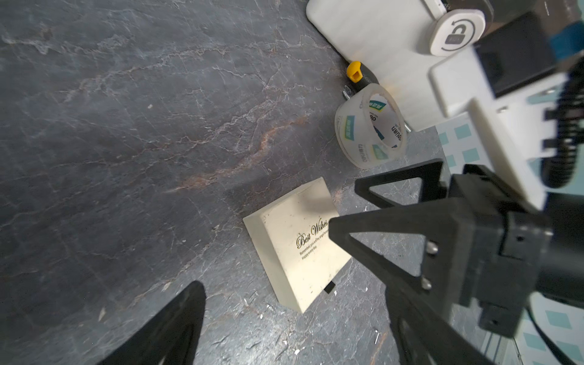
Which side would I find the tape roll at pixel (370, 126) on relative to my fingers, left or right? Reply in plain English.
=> To line up with the tape roll at pixel (370, 126), the gripper must shift right.
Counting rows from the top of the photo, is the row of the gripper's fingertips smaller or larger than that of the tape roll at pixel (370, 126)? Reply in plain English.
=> The row number is larger for the gripper's fingertips.
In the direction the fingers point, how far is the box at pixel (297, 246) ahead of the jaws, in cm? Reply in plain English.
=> The along-axis distance from the fingertips to the box at pixel (297, 246) works out to 6.2 centimetres.
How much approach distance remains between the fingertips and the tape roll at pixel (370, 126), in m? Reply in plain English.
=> To be level with the tape roll at pixel (370, 126), the gripper must still advance 0.192 metres.
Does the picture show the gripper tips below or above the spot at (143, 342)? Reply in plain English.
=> In the picture, the gripper tips are above the spot at (143, 342).
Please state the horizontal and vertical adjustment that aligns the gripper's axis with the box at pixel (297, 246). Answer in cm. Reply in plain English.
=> The sideways and vertical offset from the gripper's axis to the box at pixel (297, 246) is 0.2 centimetres to the right and 3.5 centimetres down.
